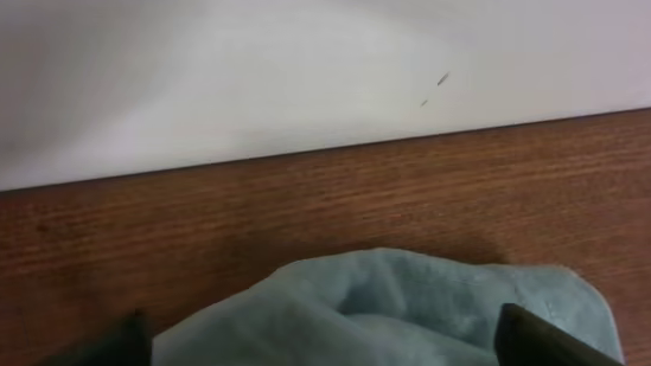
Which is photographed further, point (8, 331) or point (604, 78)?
point (604, 78)

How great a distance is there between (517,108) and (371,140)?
2.30 inches

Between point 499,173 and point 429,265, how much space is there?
0.182 feet

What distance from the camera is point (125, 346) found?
0.083m

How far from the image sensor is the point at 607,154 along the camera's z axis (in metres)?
0.158

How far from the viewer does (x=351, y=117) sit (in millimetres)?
138

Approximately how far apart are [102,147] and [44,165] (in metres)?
0.022

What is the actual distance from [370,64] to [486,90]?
0.154 ft

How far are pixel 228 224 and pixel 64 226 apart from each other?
0.057 metres

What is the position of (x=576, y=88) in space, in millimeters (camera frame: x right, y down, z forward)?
(96, -36, 146)

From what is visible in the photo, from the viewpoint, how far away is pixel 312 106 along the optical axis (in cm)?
13.0

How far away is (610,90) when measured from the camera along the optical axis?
0.151 m

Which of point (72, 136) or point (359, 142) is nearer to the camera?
point (72, 136)

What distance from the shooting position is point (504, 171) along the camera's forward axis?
152mm

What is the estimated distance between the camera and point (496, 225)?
143 mm

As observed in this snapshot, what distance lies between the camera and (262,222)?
138 mm

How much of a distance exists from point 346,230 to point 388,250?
0.75 inches

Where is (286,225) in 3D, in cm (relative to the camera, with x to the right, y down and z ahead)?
(-1.4, 1.5, 13.8)

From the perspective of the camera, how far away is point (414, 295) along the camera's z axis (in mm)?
118

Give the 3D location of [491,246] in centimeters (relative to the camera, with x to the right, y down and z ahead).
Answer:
(6.0, 2.3, 13.9)
